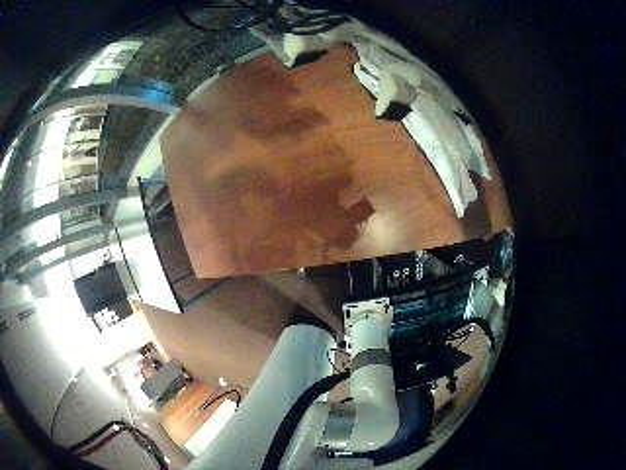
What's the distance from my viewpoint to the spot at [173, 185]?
441 millimetres
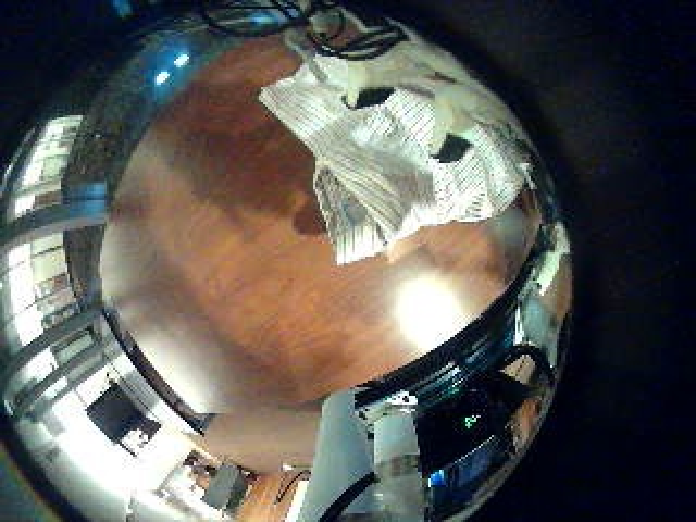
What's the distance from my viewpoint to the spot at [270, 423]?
1562 millimetres
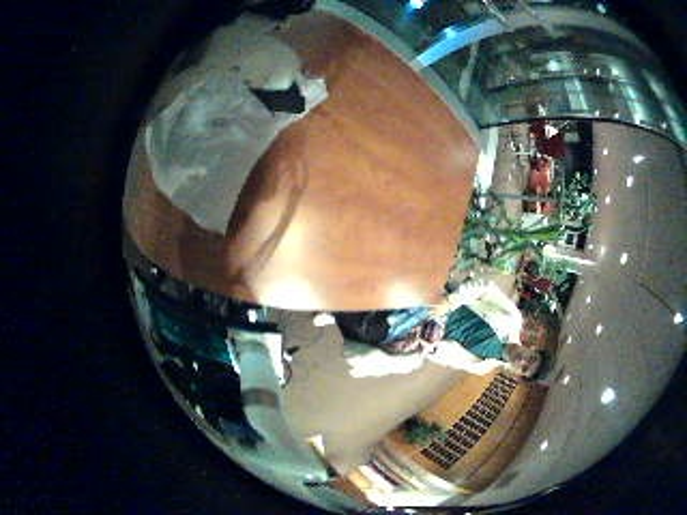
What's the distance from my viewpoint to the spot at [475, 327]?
768 millimetres
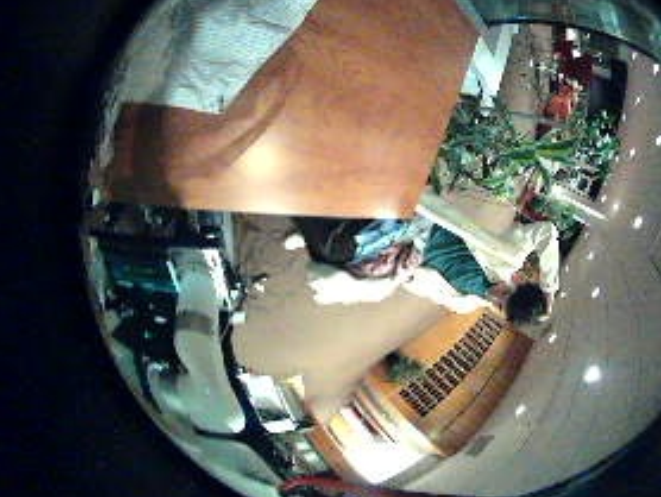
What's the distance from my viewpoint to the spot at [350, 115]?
258 millimetres
